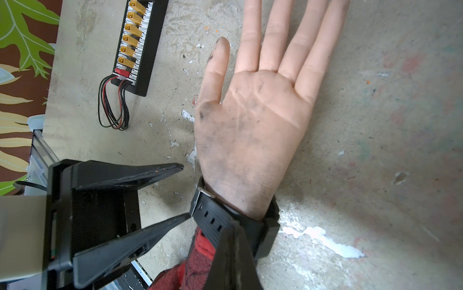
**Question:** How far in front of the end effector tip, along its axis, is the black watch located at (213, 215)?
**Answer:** approx. 0.018 m

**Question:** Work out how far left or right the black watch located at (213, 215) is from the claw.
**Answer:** 0.013 m to the left

